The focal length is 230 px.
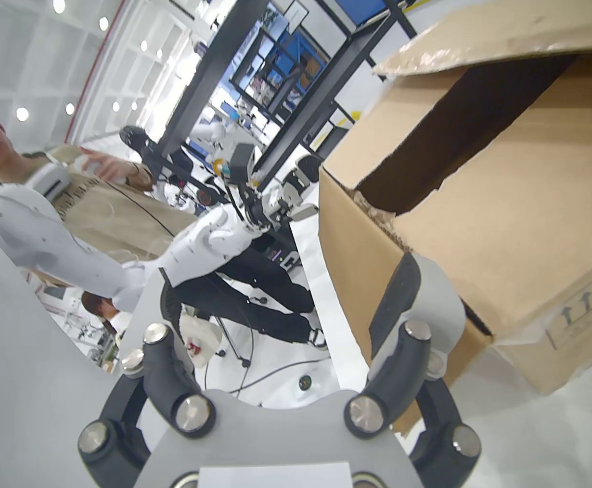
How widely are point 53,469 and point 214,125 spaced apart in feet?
5.479

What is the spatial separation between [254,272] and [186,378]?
3.344ft

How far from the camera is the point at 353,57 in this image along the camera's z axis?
719 millimetres

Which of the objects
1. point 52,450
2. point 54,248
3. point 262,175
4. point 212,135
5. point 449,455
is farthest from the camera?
point 212,135

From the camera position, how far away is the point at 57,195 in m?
0.654

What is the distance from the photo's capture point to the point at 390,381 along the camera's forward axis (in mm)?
64

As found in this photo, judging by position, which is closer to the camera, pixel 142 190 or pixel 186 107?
pixel 186 107

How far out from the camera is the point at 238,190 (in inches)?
16.12

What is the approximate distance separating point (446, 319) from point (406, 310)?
0.013 metres

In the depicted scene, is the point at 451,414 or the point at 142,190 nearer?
the point at 451,414

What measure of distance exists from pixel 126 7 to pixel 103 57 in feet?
2.901

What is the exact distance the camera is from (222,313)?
3.054 feet

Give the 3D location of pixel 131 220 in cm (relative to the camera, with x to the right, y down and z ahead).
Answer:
(-57.6, -7.5, 78.3)

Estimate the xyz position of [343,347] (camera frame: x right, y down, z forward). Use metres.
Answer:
(0.071, 0.164, 0.359)

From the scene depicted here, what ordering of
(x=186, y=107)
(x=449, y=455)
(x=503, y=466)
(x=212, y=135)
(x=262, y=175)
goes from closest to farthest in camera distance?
(x=449, y=455)
(x=503, y=466)
(x=186, y=107)
(x=262, y=175)
(x=212, y=135)

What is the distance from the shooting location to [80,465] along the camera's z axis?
0.842 ft

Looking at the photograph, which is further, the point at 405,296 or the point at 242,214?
the point at 242,214

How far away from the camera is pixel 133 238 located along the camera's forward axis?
2.512ft

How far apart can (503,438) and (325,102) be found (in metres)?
0.837

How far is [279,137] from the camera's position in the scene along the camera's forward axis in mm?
968

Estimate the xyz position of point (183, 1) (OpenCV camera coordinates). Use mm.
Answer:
(-1746, -3754, 3246)

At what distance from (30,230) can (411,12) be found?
3.917 metres

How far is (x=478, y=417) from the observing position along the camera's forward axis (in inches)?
8.08
